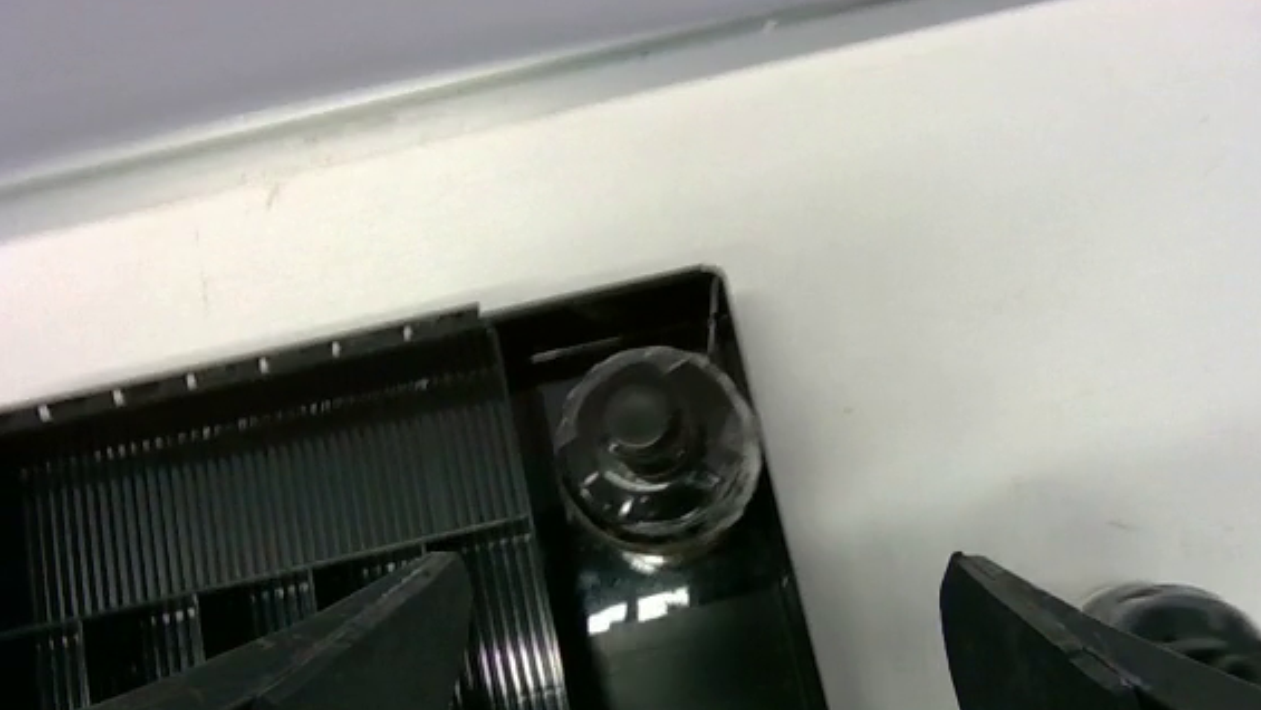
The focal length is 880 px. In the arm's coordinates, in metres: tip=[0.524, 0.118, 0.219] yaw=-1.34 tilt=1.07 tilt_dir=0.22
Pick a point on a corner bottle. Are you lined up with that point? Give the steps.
Corner bottle: pixel (652, 456)
Spot straight below the gripper: (698, 614)
Gap right in the picture ≈ -0.012 m
Gap up in the picture ≈ 0.037 m
Picture right, in the arm's axes = (cos(yaw), sin(yaw)) = (cos(-1.34), sin(-1.34)) = (0.229, -0.973)
Picture up, in the arm's axes = (-sin(yaw), cos(yaw)) = (0.973, 0.229)
Move = gap right × picture right + gap up × picture up = -0.012 × (0.229, -0.973) + 0.037 × (0.973, 0.229) = (0.033, 0.020) m
Goal = tip + move = (0.524, 0.118) + (0.033, 0.020) = (0.557, 0.138) m
Distance to move = √(0.033² + 0.020²) = 0.039 m
Lined up (within 0.02 m)? 0.039 ≥ 0.02, so no
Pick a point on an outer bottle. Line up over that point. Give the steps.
Outer bottle: pixel (1181, 621)
Spot straight below the gripper: (698, 614)
Gap right in the picture ≈ 0.134 m
Gap up in the picture ≈ -0.007 m
Picture right, in the arm's axes = (cos(yaw), sin(yaw)) = (cos(-1.34), sin(-1.34)) = (0.229, -0.973)
Picture up, in the arm's axes = (-sin(yaw), cos(yaw)) = (0.973, 0.229)
Move = gap right × picture right + gap up × picture up = 0.134 × (0.229, -0.973) + (-0.007) × (0.973, 0.229) = (0.024, -0.132) m
Goal = tip + move = (0.524, 0.118) + (0.024, -0.132) = (0.548, -0.014) m
Distance to move = √(0.024² + (-0.132)²) = 0.134 m
Lined up before moving (within 0.02 m)? 0.134 ≥ 0.02, so no
